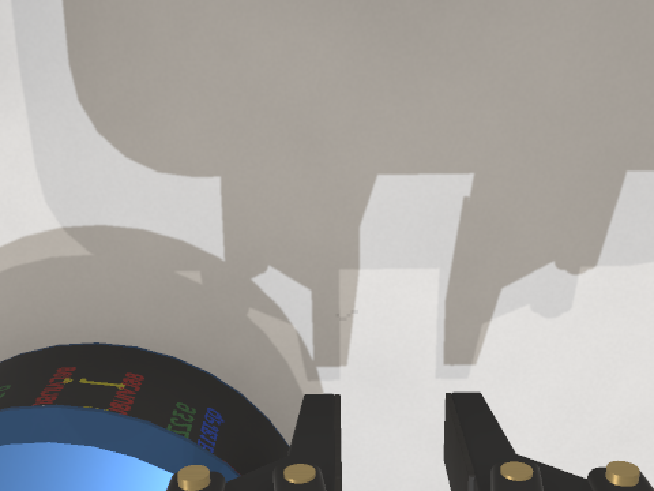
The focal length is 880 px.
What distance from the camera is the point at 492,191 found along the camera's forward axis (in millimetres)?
162

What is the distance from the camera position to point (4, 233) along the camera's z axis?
16.5 centimetres

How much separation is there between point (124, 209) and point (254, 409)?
0.148 ft

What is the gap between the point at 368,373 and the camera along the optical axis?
6.80 inches

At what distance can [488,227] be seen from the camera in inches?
6.47

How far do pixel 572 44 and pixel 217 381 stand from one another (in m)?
0.089

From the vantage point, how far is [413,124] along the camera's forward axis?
6.26 inches

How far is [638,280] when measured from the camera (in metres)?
0.167

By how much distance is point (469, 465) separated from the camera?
131 mm

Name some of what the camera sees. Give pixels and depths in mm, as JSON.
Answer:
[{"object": "can", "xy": [61, 468], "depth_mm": 139}]

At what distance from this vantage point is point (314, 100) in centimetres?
15.8

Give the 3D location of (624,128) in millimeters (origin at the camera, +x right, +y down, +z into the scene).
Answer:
(54, -21, 159)

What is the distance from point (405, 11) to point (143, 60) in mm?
46

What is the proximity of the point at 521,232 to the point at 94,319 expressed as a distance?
0.083 metres

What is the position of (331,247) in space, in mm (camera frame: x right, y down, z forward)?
(1, 0, 165)
